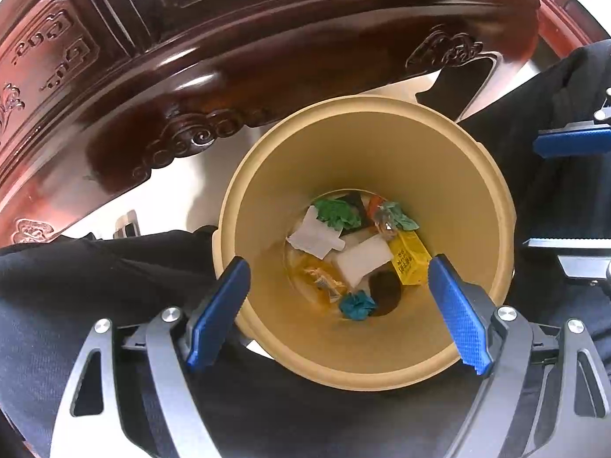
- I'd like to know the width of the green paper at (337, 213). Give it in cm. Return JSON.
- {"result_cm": 7.0}
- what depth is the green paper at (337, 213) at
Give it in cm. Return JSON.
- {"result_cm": 44.7}
